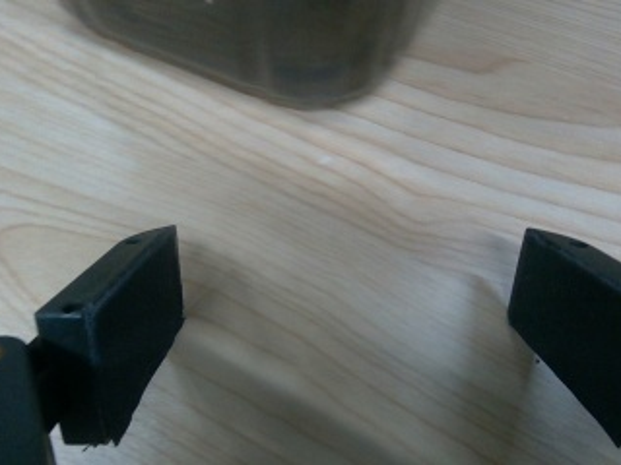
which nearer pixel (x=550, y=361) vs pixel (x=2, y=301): Pixel (x=550, y=361).
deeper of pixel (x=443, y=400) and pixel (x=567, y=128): Pixel (x=567, y=128).
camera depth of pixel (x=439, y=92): 13.5 centimeters.
